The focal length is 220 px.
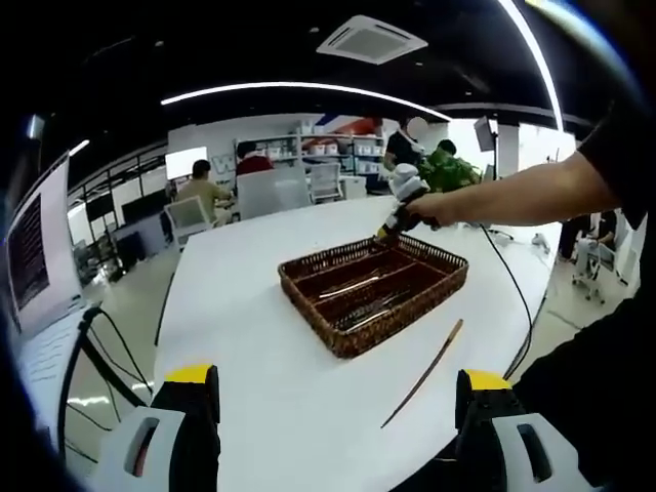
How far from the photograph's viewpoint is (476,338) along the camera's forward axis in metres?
0.294

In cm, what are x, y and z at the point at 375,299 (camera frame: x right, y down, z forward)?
(6.6, 6.6, 39.7)

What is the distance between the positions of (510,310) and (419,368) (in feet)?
0.841

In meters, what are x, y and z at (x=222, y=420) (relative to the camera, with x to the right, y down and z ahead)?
(-0.147, 0.196, 0.189)

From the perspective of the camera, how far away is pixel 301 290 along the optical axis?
40.4 centimetres

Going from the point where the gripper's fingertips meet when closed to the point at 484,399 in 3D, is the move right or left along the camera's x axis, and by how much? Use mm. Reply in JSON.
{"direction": "right", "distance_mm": 64}

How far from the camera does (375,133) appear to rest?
177.24 inches

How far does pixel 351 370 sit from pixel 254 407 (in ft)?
0.459

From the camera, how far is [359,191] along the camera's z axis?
9.382ft

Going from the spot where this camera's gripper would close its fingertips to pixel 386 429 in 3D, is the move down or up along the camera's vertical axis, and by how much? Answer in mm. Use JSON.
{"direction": "down", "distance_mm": 139}

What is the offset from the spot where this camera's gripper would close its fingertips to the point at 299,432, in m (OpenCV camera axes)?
(-0.043, 0.142, 0.067)

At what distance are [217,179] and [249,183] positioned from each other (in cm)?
340.2

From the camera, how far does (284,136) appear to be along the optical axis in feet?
12.501

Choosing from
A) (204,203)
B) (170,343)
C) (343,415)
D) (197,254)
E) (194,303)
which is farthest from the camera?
(204,203)

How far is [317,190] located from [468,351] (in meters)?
2.923

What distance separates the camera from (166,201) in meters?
2.684

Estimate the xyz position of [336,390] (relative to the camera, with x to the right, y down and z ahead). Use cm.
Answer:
(-0.4, 16.1, 24.5)

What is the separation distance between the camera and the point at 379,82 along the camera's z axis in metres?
2.954

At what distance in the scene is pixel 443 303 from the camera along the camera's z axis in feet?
1.264

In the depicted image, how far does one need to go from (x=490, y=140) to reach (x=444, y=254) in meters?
2.025

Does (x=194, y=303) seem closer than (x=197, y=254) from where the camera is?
Yes

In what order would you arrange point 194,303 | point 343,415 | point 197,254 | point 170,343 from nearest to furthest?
point 343,415
point 170,343
point 194,303
point 197,254

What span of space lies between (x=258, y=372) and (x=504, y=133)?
588.7 centimetres

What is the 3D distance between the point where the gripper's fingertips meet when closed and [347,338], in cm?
15.6

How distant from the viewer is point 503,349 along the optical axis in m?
0.261

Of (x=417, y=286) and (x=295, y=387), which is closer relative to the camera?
(x=295, y=387)

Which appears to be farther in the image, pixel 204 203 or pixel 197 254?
pixel 204 203
